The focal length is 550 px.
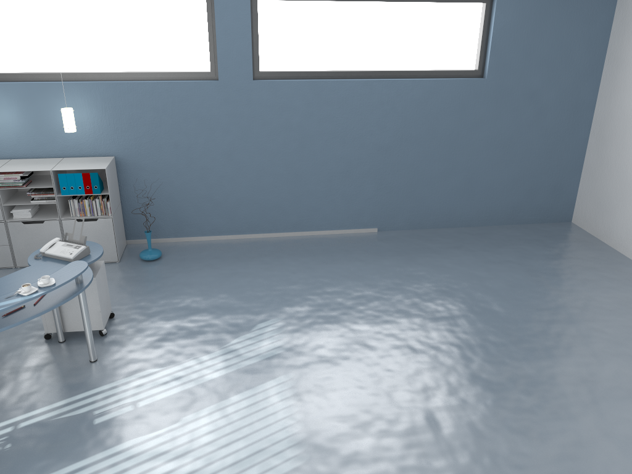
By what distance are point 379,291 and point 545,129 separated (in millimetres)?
3377

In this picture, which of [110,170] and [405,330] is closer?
[405,330]

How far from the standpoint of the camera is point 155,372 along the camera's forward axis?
4552 millimetres

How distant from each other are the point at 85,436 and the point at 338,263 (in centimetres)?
343

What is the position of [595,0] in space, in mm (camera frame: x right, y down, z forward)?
(3403, -2884, 6669)

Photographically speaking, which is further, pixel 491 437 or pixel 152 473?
pixel 491 437

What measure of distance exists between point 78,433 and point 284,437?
4.82ft

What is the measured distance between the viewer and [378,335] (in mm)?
5097

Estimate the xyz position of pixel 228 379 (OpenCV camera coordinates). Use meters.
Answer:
(-0.72, 1.16, 4.48)

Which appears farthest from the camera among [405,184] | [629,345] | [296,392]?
[405,184]

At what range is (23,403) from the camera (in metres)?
4.19

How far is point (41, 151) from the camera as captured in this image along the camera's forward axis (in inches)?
251

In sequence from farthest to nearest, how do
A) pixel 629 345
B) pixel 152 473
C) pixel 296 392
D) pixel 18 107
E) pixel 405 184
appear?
1. pixel 405 184
2. pixel 18 107
3. pixel 629 345
4. pixel 296 392
5. pixel 152 473

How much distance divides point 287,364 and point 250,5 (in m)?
4.05

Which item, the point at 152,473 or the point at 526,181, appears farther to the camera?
the point at 526,181

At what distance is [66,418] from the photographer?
404 cm

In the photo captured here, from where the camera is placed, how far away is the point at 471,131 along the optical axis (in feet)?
23.2

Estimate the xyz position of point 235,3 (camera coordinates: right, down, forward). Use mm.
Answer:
(-895, -2597, 6085)

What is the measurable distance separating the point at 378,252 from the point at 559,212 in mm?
2896

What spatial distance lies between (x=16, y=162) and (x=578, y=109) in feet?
22.9

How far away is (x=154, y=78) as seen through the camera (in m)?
6.35

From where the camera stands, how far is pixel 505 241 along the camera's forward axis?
7.17 metres

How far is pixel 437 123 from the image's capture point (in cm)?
698
